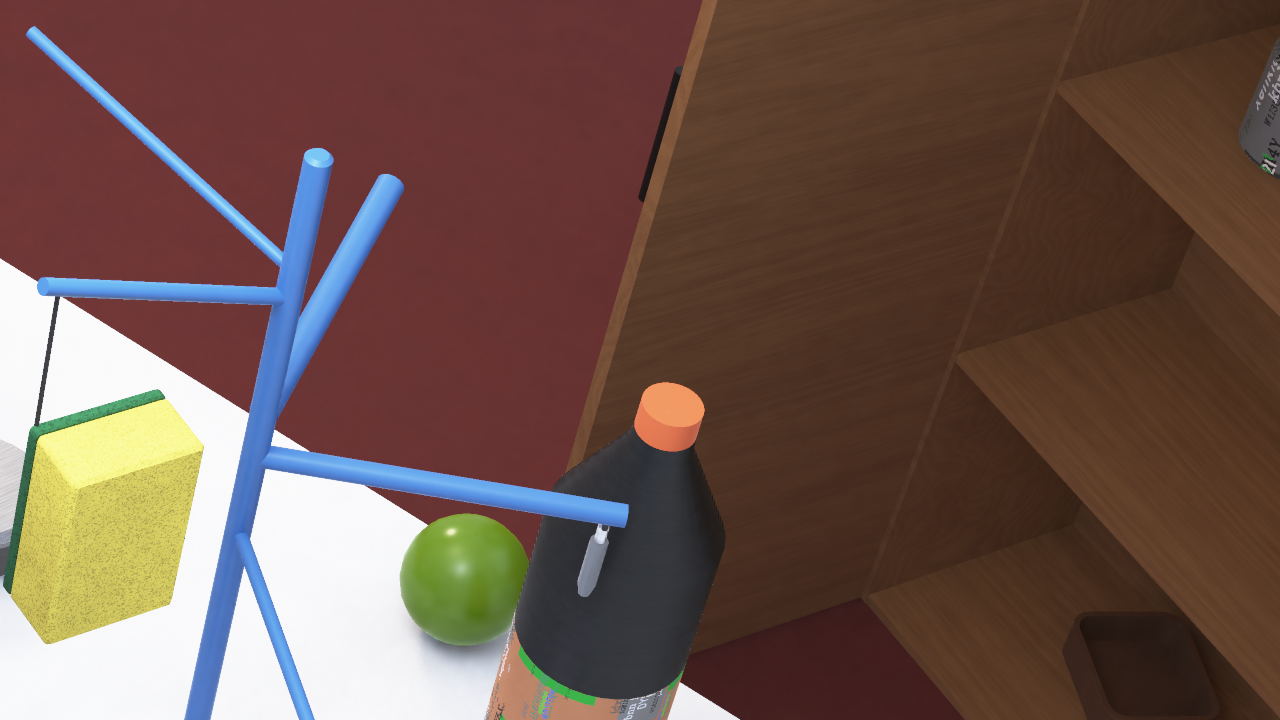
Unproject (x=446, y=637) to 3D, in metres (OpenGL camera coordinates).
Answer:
(-0.103, -0.148, -2.070)

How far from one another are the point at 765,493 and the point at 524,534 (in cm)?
26.2

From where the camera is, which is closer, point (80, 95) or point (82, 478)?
point (82, 478)

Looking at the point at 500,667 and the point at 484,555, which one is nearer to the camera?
the point at 500,667

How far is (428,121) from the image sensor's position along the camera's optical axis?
11.909ft

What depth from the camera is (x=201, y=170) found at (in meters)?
3.505

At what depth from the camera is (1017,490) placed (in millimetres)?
3301

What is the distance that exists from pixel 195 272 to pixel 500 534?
137.9 centimetres

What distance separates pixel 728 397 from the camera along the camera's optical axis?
9.703 feet

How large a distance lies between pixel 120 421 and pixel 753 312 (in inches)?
50.15

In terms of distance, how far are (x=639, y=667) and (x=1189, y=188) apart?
109.7cm

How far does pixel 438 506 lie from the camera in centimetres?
325.3

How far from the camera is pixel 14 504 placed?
2.054m

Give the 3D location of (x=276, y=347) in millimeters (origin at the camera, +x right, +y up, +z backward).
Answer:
(-160, 5, -1707)

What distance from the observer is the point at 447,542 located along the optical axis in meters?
2.059

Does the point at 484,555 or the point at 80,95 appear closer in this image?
the point at 484,555

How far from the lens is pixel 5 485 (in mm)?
2063
